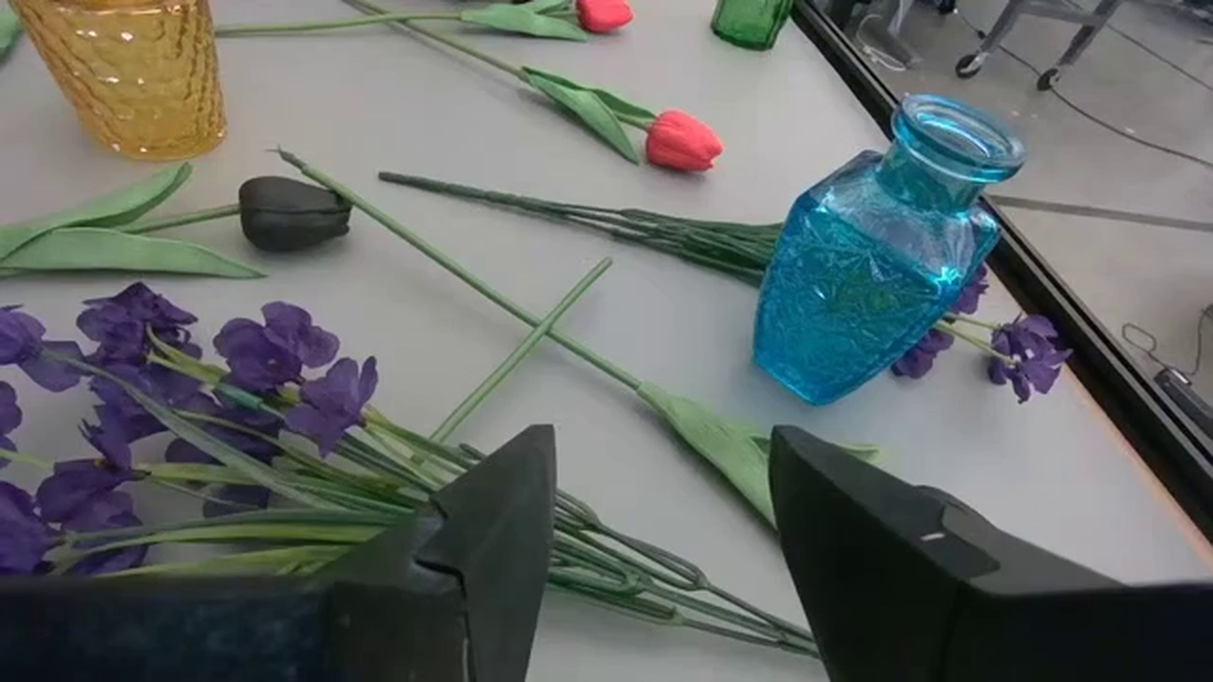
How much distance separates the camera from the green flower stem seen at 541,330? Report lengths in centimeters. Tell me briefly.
About 26.1 centimetres from the camera.
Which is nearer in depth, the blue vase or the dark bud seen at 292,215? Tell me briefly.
The blue vase, by the look of it.
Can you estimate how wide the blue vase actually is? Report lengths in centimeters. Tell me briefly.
roughly 6.5 centimetres
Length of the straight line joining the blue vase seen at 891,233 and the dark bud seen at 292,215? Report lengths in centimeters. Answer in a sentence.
I get 23.8 centimetres.
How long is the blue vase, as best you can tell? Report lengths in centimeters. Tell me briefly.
Estimated 12.7 centimetres.
